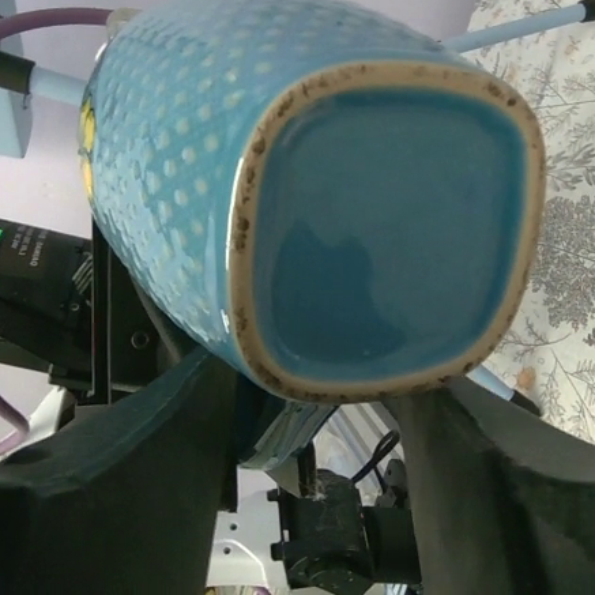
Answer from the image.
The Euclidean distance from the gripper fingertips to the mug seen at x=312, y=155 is 8 centimeters.
